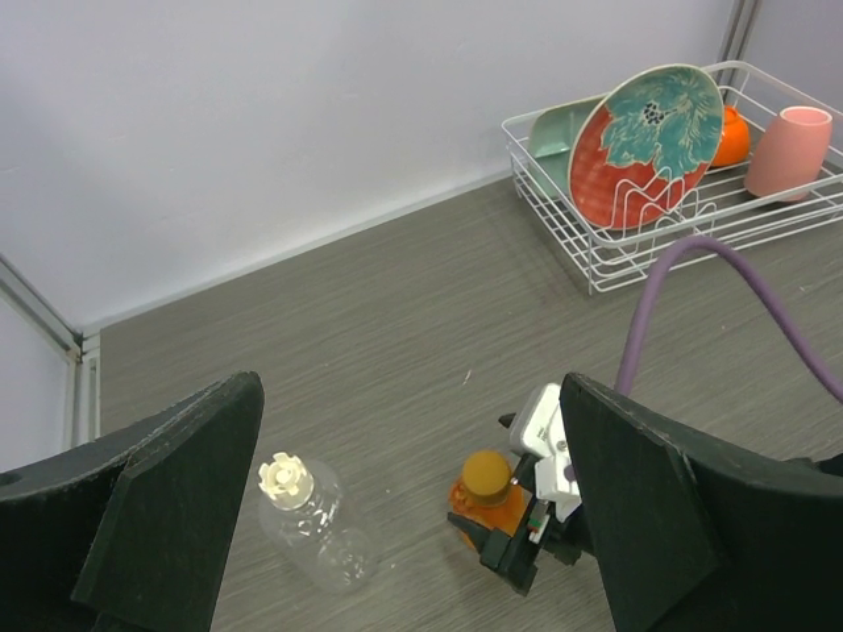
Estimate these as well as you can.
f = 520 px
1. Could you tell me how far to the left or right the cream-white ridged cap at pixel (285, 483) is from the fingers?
8.9 centimeters to the left
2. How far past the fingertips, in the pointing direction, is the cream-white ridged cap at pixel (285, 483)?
5.6 centimeters
